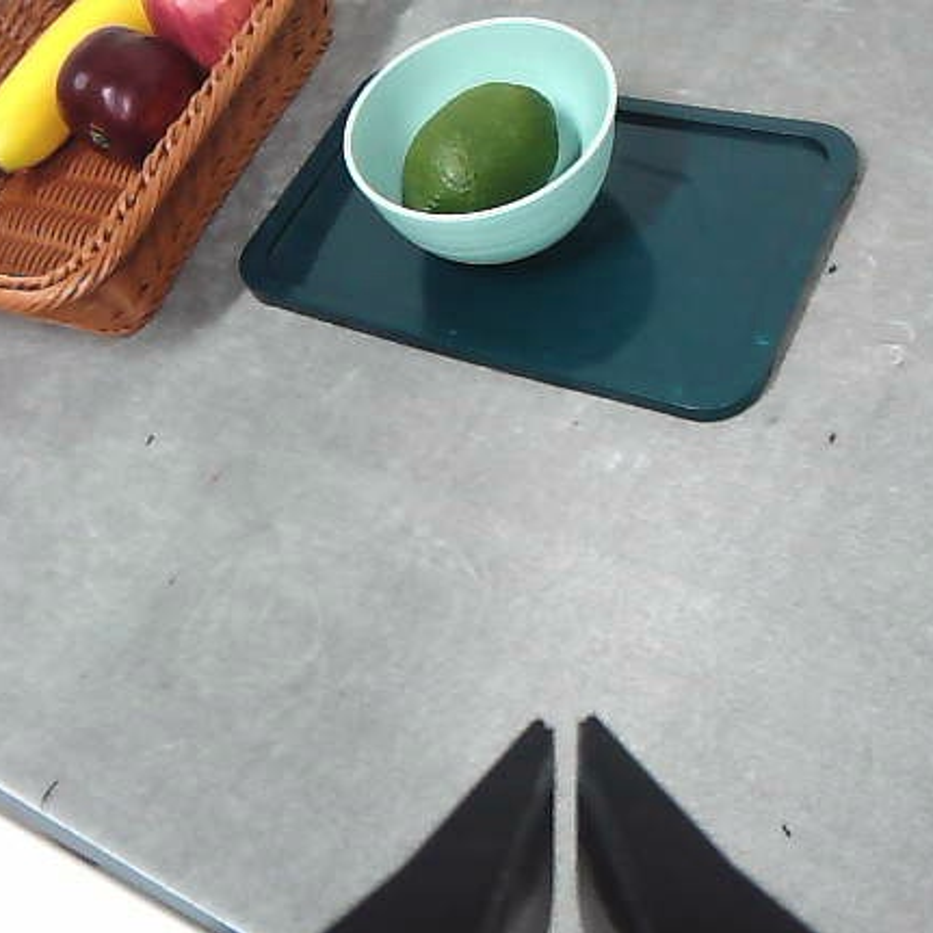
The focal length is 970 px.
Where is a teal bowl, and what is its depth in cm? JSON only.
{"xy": [570, 92], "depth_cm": 43.6}
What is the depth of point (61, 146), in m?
0.53
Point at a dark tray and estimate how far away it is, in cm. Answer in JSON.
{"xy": [717, 260], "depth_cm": 42.6}
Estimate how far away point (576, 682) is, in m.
0.35
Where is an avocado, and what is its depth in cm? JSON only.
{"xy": [481, 146], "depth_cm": 41.4}
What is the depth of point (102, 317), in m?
0.46
